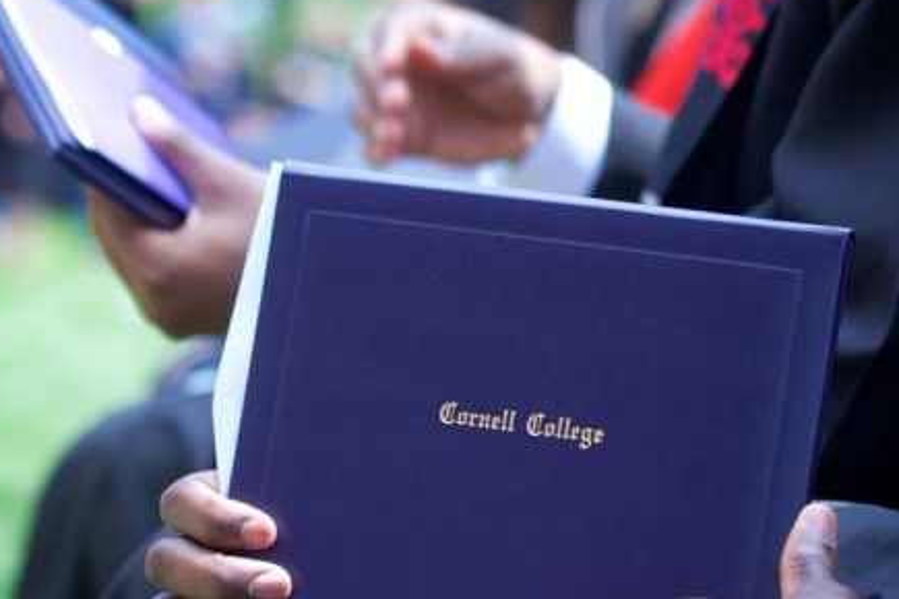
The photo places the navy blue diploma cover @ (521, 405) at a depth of 1.15 m.
